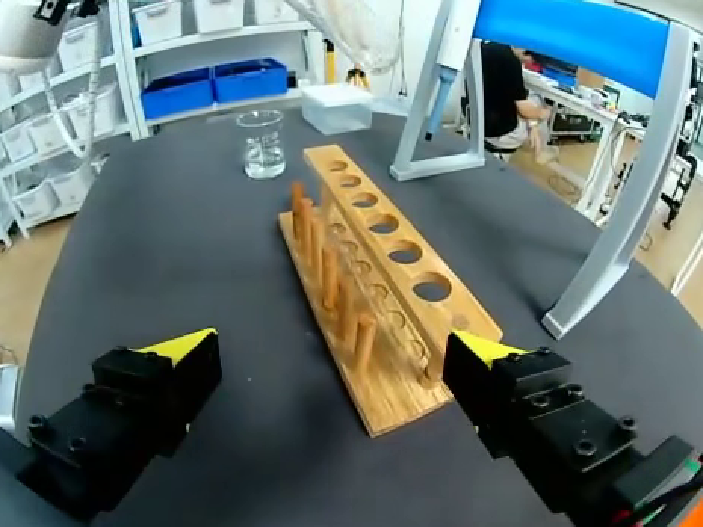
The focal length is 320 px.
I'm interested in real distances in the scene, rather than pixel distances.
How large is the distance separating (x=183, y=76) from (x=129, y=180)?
1.779 m

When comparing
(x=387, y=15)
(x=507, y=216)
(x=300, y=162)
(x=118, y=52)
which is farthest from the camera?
(x=387, y=15)

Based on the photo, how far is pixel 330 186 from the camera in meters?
0.241

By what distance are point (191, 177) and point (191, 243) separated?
16.8 centimetres

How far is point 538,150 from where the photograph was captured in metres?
1.913

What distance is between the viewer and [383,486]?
0.159 m

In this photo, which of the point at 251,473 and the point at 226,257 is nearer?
the point at 251,473

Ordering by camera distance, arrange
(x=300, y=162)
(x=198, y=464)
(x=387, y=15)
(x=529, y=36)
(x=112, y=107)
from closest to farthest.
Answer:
(x=198, y=464)
(x=529, y=36)
(x=300, y=162)
(x=112, y=107)
(x=387, y=15)

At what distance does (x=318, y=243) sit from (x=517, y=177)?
37.7 cm

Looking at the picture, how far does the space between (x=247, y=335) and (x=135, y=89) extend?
177.3cm

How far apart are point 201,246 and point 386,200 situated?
0.679 ft

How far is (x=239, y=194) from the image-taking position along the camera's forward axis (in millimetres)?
390

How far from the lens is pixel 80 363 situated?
194mm

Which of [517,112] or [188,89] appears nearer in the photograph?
[188,89]

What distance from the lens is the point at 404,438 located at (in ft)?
0.603

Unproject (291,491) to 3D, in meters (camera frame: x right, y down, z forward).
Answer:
(-0.034, 0.141, 0.155)

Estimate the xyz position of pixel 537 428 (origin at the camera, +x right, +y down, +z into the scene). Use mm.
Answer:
(40, 37, 53)

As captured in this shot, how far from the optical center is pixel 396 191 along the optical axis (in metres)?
0.400

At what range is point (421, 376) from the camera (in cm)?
20.3

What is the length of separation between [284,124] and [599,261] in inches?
22.89

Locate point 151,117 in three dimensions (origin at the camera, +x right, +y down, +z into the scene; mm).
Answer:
(-1085, -767, 1348)

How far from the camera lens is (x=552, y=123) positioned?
8.026 ft

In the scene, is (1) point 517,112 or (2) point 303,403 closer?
(2) point 303,403
